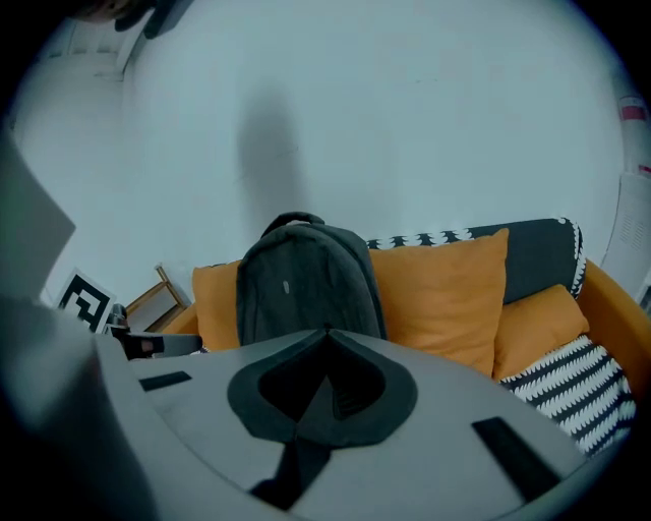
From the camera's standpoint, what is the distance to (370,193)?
379 mm

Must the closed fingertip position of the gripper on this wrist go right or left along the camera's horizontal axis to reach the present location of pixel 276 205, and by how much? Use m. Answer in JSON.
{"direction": "left", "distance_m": 0.154}

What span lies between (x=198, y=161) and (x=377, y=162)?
0.669 m

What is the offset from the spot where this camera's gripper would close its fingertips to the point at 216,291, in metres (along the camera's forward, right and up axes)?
(0.361, -0.381, -0.066)

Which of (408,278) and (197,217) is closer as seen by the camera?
(408,278)

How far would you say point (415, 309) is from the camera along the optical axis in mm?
234

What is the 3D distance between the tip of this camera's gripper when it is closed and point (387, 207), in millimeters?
374

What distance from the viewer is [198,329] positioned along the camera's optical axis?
55.4 centimetres

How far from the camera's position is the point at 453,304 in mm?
213

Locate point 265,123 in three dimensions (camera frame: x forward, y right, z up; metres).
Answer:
(0.348, -0.177, 0.392)

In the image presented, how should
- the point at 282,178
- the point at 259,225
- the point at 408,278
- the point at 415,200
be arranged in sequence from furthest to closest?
the point at 259,225 → the point at 282,178 → the point at 415,200 → the point at 408,278

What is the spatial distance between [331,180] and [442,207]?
306mm

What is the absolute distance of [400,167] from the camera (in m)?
0.326

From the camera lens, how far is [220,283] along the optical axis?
46.7 cm

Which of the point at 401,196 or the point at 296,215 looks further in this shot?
the point at 401,196

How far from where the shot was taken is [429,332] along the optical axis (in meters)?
0.219

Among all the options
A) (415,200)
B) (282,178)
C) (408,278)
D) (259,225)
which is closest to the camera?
(408,278)

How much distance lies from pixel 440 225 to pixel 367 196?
0.215m

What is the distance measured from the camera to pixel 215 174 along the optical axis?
465 mm

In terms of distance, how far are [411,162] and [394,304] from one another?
33.3cm

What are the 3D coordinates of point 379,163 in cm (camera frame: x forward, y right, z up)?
(33.7, 13.3, 23.5)

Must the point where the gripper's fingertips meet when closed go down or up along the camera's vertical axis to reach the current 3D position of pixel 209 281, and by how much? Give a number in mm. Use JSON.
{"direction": "down", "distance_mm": 40}

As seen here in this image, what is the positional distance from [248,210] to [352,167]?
377 mm

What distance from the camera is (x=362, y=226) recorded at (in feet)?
1.401

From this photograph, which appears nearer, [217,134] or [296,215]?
[296,215]

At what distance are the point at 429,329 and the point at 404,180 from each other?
1.107 ft

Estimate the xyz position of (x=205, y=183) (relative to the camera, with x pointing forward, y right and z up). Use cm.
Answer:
(49.4, -48.8, 30.0)
